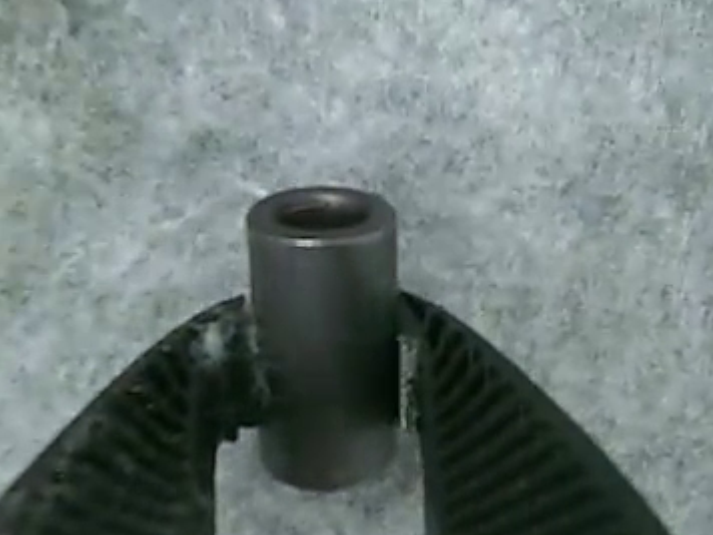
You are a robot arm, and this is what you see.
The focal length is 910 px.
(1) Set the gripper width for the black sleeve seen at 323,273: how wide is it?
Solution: The black sleeve seen at 323,273 is approximately 1.7 centimeters in width.
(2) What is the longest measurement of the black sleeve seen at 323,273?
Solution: In the real world, the longest dimension of the black sleeve seen at 323,273 is about 3.9 centimeters.
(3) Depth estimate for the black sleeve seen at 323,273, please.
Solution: The camera depth at the black sleeve seen at 323,273 is 10.7 centimeters.
